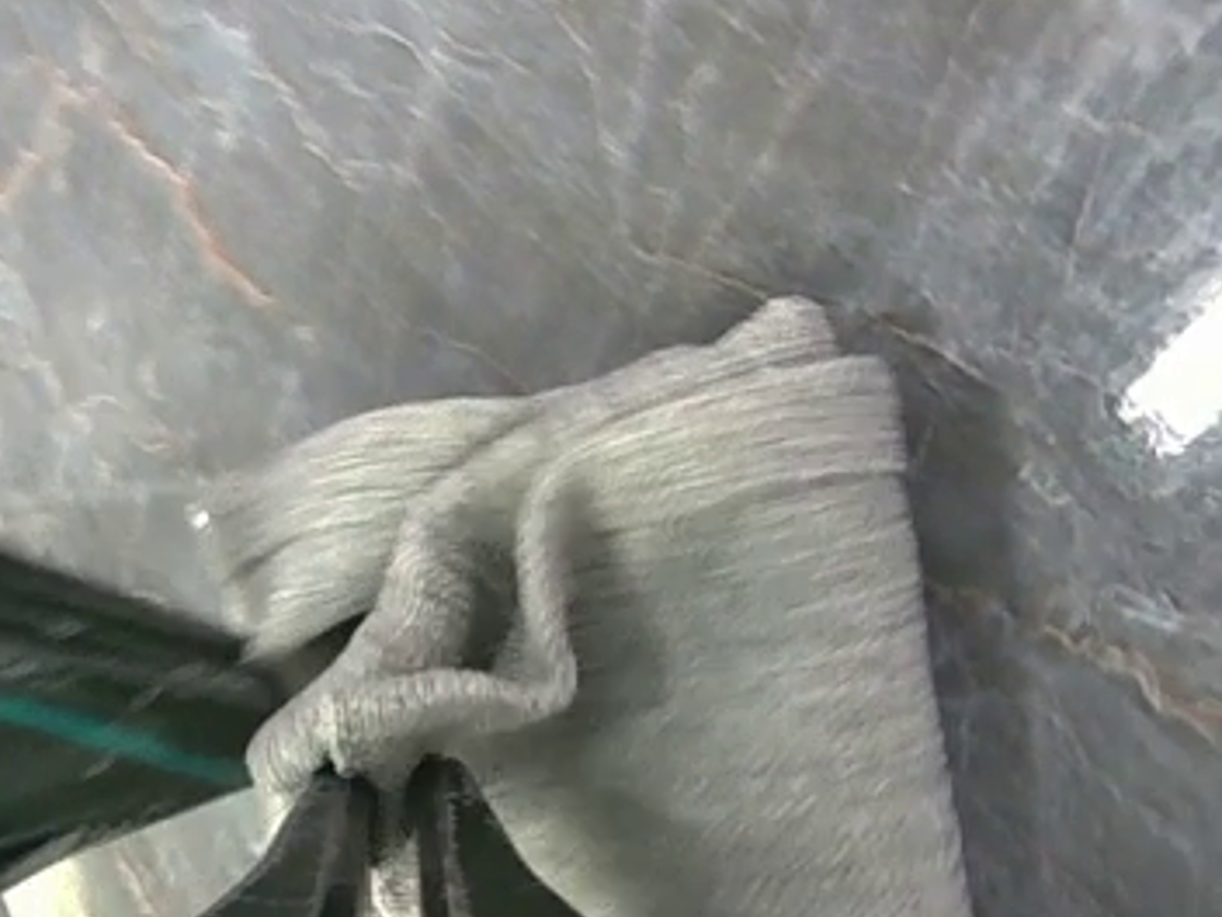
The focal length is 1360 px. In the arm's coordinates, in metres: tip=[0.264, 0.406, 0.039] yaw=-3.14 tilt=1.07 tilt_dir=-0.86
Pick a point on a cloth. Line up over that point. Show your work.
Cloth: at (633, 588)
Spot straight below the gripper: (584, 746)
Gap right in the picture ≈ 0.026 m
Gap up in the picture ≈ 0.024 m
Picture right, in the arm's axes = (cos(yaw), sin(yaw)) = (cos(-3.14), sin(-3.14)) = (-1.000, -0.002)
Picture up, in the arm's axes = (-sin(yaw), cos(yaw)) = (0.002, -1.000)
Move = gap right × picture right + gap up × picture up = 0.026 × (-1.000, -0.002) + 0.024 × (0.002, -1.000) = (-0.026, -0.024) m
Goal = tip + move = (0.264, 0.406) + (-0.026, -0.024) = (0.238, 0.382) m
Length of the move = √((-0.026)² + (-0.024)²) = 0.035 m
Lined up before the move (within 0.02 m)? 0.035 ≥ 0.02, so no
